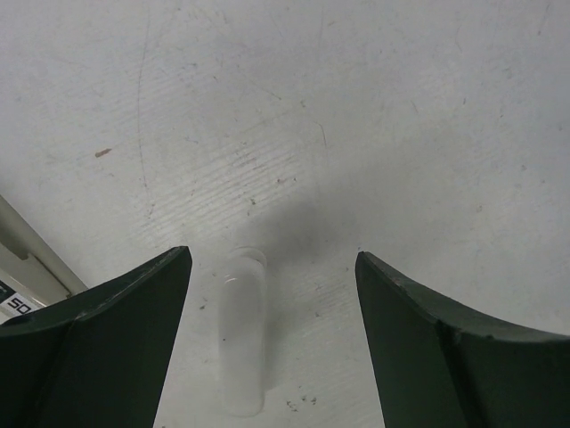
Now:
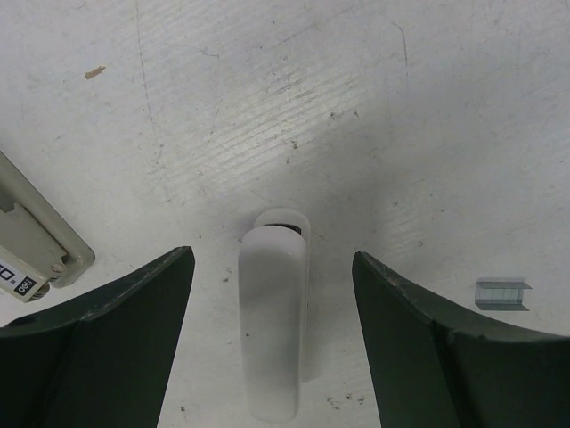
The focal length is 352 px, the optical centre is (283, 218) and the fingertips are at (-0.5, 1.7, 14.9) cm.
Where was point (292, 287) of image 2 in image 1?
[257, 300]
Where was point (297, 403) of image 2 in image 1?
[263, 403]
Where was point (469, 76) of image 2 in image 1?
[367, 155]
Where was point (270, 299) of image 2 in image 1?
[242, 310]
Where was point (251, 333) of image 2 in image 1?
[227, 338]
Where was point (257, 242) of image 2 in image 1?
[231, 268]
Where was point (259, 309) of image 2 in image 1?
[234, 318]
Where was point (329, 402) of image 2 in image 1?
[289, 405]
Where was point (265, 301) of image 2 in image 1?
[238, 311]
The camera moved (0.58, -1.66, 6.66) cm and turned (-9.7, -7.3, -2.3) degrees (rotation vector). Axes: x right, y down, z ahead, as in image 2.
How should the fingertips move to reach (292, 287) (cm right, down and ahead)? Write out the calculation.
Match in image 1: (257, 300)
Lens distortion: small
Without the rotation = (257, 300) rotated by (9.7, 7.3, 2.3) degrees = (300, 239)
Disparity in y = 239 - 287 = -48 px
Pixels from centre = 239 - 218 = 21 px
Depth = (focal length · move down - pixels from centre · move ahead) / disparity = (352 · (-1.66) - 21 · 6.66) / (-48) = (-584.32 - 139.86) / (-48) = -724.18 / (-48) = 15.1 cm
Right of the camera = (x - centre x) · depth / focal length = (292 - 283) · 15.1 / 352 = 0.4 cm
Down from the camera = (y - centre y) · depth / focal length = (287 - 218) · 15.1 / 352 = 3.0 cm
From the fingertips = (right, down, depth) - fingertips = (0.4, 3.0, 15.1) - (-0.5, 1.7, 14.9) = (0.9, 1.3, 0.2) cm
Between the fingers? yes
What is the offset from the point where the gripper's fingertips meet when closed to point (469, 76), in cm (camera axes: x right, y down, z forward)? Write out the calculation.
Match in image 1: (367, 155)
Lens distortion: too large to triangulate
Depth ≈ 16.1 cm
Right of the camera ≈ 8.7 cm
Down from the camera ≈ -6.6 cm
From the fingertips = (right, down, depth) - fingertips = (8.7, -6.6, 16.1) - (-0.5, 1.7, 14.9) = (9.2, -8.3, 1.2) cm
Between the fingers? no
